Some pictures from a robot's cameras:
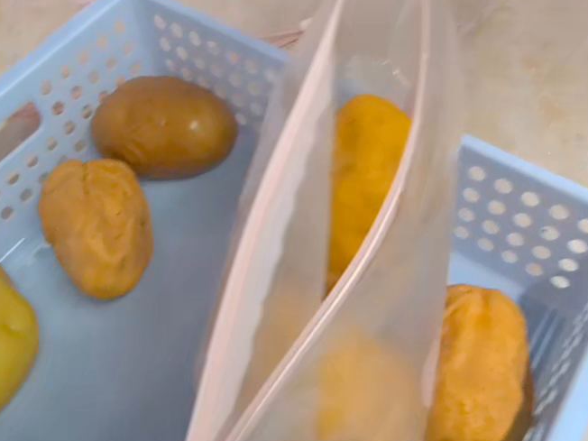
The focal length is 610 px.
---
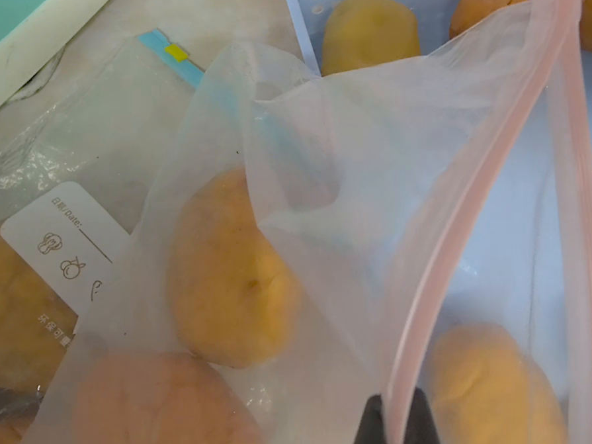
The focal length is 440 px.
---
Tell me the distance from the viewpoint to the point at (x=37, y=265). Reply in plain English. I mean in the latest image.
About 10.0 inches from the camera.
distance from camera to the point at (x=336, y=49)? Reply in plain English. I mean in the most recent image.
The camera is 10.6 inches from the point at (x=336, y=49).
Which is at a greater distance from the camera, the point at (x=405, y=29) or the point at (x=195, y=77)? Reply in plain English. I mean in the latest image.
The point at (x=195, y=77) is deeper.
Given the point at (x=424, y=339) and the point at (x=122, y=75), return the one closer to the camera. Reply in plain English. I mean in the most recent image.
That would be the point at (x=424, y=339).
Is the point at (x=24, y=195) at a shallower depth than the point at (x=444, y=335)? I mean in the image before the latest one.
No.
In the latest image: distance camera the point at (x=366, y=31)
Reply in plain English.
I'd say 10.5 inches.
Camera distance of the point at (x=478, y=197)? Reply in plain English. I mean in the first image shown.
It's roughly 12.5 inches from the lens.
